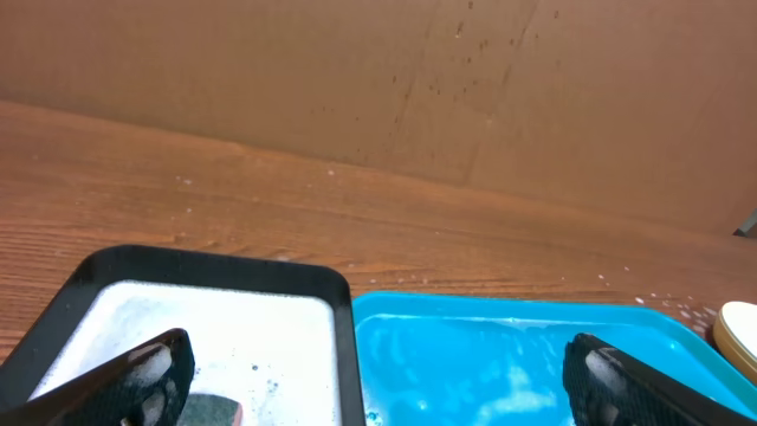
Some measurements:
(1) How far does the hand have to reach forward to get level with the wet turquoise tray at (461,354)? Answer in centimeters. Leave out the unit.
Solution: 17.2
(2) can u tell if the wet turquoise tray is left or right of gripper
Solution: right
(3) Looking at the wrist camera feed, what's the up/down separation between the wet turquoise tray and the gripper's pointing line? Answer in centimeters. Leave out the unit. Use signs: + is up.
Solution: -18.0
